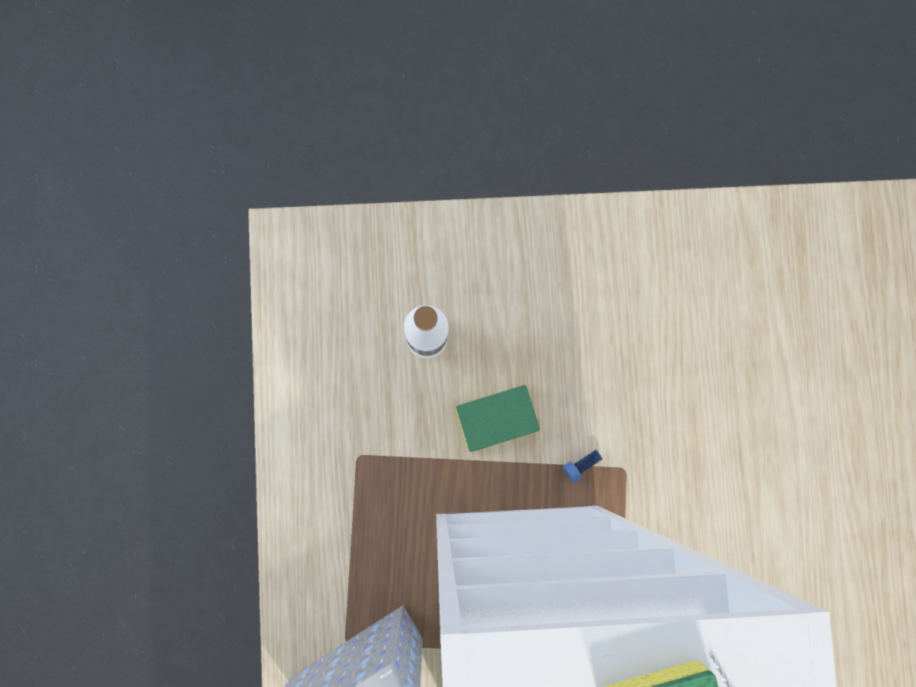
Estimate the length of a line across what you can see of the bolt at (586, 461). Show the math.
Real span ≈ 5.9 cm
Endpoints: (567, 475), (599, 453)
Span in pixels = √((599 - 567)² + (475 - 453)²) = 39 px
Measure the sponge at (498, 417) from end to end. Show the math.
Real span ≈ 11.1 cm
Endpoints: (461, 429), (533, 407)
Span in pixels = √((533 - 461)² + (429 - 407)²) = 75 px
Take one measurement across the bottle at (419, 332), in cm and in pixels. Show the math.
Real span ≈ 5.7 cm
Endpoints: (404, 332), (447, 332)
Span in pixels = 447 - 404 = 43 px
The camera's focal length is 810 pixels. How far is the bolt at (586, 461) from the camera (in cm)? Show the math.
Depth = focal length · real span / span in pixels = 810 · 5.9 / 39 = 122.5 cm
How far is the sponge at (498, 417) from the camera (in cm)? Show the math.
Depth = focal length · real span / span in pixels = 810 · 11.1 / 75 = 119.9 cm
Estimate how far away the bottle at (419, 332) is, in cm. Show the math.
Depth = focal length · real span / span in pixels = 810 · 5.7 / 43 = 107.4 cm
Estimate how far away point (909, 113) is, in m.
2.282
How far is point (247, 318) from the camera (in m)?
2.162
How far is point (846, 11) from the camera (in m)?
2.309
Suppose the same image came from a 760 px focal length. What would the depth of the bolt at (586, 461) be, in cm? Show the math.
Depth = focal length · real span / span in pixels = 760 · 5.9 / 39 = 115.0 cm
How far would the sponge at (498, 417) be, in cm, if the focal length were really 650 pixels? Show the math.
Depth = focal length · real span / span in pixels = 650 · 11.1 / 75 = 96.2 cm
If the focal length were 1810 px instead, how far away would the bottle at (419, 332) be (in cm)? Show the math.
Depth = focal length · real span / span in pixels = 1810 · 5.7 / 43 = 239.9 cm
